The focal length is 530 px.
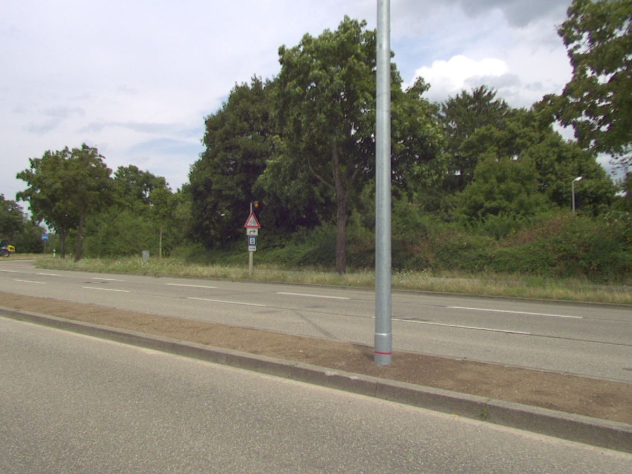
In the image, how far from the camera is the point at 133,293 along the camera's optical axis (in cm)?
1680

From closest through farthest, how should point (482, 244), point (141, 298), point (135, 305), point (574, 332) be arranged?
point (574, 332), point (135, 305), point (141, 298), point (482, 244)

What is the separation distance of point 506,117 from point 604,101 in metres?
31.4

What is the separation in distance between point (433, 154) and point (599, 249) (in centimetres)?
747

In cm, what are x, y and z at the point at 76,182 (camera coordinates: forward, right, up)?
(3608, -1692, 376)

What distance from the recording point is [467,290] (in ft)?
57.4

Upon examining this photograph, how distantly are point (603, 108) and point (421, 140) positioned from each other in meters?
6.17

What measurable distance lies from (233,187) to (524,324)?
24227 millimetres

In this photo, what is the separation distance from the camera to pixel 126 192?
252ft

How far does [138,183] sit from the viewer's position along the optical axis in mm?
76540

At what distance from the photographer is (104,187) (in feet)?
127

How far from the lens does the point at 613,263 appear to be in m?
21.2

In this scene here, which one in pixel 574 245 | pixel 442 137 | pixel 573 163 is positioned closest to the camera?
pixel 442 137

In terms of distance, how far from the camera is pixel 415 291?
18221mm

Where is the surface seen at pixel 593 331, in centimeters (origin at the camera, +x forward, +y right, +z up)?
(958, 483, -161)

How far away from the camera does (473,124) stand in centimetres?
4846

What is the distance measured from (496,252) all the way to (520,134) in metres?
21.3

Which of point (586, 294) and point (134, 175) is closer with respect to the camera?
point (586, 294)

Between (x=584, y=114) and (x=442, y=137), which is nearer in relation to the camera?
(x=584, y=114)

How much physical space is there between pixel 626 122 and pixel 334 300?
30.8 feet

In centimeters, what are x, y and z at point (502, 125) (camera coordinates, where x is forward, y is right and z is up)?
(4681, 1615, 946)

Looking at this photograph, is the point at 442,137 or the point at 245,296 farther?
the point at 442,137

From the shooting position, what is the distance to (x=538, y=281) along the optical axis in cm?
1742
